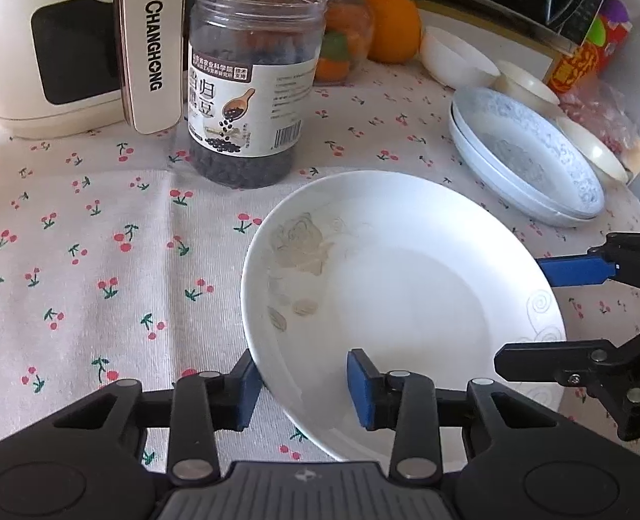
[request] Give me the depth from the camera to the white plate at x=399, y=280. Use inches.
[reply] 8.2
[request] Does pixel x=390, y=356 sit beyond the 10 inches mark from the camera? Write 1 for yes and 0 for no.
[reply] 0
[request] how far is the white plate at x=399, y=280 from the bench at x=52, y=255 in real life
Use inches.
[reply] 7.7
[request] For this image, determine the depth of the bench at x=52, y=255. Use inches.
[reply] 6.7
